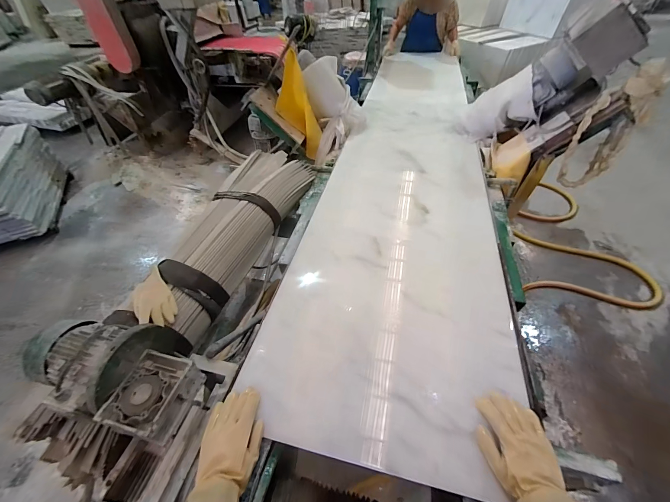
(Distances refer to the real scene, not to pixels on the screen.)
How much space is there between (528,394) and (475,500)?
0.229 m

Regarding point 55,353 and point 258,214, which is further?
point 258,214

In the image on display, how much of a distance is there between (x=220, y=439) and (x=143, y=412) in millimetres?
152

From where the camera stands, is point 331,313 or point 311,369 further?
point 331,313

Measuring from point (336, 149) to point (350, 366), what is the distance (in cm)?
109.1

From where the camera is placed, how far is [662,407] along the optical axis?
119.7cm

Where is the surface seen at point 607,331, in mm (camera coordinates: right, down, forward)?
(1398, 412, 1457)

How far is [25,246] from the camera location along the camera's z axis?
1825mm

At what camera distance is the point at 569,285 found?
1591mm

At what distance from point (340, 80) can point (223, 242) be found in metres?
0.983

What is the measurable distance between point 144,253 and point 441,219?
1.971m

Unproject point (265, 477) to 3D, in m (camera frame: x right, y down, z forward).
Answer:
(-0.129, 0.418, 0.522)

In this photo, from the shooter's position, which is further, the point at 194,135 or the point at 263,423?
the point at 194,135

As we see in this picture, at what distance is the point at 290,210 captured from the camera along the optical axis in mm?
1222

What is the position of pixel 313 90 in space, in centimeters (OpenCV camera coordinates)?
(-10.3, -75.4, 133.2)

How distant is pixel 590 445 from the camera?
112.4 cm

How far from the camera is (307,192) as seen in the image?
4.023 ft

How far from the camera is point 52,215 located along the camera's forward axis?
208.3 cm

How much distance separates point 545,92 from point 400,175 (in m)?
0.645

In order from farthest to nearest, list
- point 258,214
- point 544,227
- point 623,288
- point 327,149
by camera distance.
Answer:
1. point 544,227
2. point 623,288
3. point 327,149
4. point 258,214

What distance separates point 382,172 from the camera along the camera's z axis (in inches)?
48.29

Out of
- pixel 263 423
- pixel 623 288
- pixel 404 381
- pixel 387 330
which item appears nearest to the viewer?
pixel 263 423

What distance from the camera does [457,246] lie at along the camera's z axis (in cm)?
90.2
